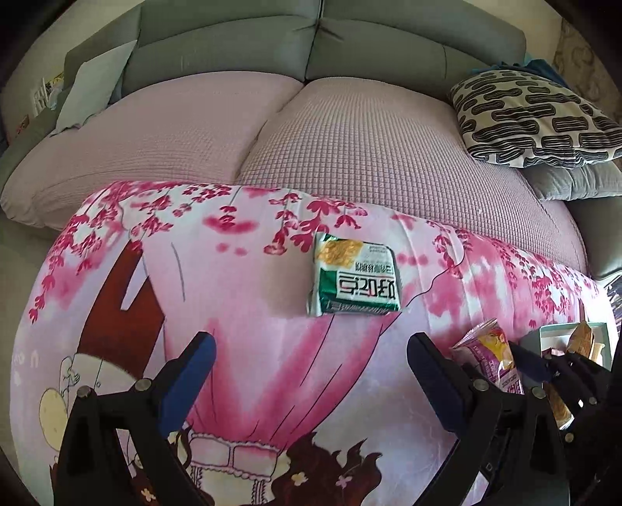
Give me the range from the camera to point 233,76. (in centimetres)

About 48.5 centimetres.

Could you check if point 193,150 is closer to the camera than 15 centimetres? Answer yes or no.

No.

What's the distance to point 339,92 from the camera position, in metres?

About 0.432 metres.

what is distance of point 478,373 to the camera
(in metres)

About 0.126 metres.

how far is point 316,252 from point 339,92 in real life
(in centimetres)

About 47.3 centimetres.

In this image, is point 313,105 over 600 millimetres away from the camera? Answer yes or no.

No.

